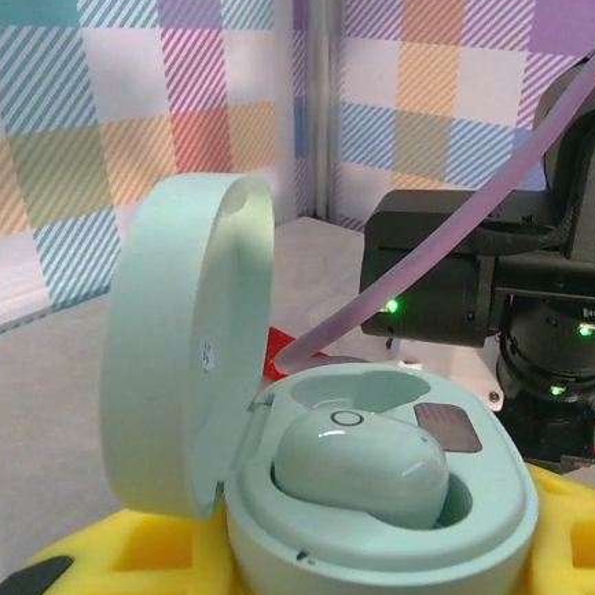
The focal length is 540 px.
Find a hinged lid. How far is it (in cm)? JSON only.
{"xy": [187, 323], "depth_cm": 4.9}
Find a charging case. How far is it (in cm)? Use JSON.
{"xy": [190, 429], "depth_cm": 5.6}
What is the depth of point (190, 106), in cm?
62.8
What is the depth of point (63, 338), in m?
0.490
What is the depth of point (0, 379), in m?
0.432
